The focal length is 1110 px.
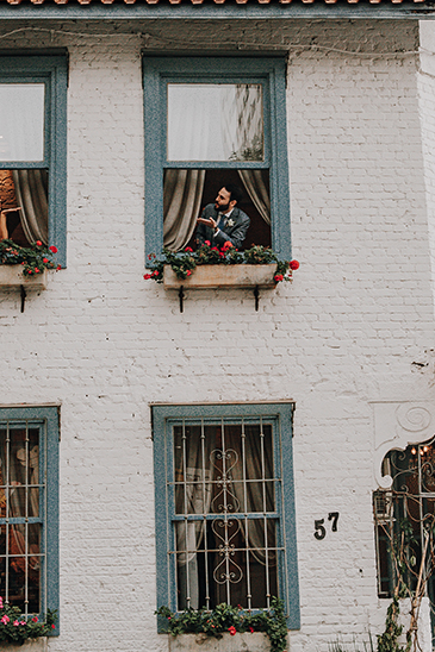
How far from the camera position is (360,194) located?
10.4 m

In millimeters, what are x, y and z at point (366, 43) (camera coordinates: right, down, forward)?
(1455, -2762, 10681)

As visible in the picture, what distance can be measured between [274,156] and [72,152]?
6.24 ft

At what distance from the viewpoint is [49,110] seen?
1044cm

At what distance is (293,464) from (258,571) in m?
0.97

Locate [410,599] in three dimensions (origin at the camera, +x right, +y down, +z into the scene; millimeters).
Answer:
(1688, 2382, 9864)

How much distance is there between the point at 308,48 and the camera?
10.6 meters

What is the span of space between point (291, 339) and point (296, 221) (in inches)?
44.1

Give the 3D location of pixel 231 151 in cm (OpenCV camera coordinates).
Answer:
(14, -167, 1056)

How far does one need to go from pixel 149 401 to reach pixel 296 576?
6.49ft

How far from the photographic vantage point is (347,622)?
973 centimetres

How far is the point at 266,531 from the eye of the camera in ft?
32.4

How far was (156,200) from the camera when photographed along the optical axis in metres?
10.3

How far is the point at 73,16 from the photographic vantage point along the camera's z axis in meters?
10.0

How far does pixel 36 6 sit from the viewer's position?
32.6ft

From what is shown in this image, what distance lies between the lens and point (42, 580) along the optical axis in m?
9.71

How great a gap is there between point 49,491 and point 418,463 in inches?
131

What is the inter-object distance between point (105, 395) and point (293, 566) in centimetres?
222
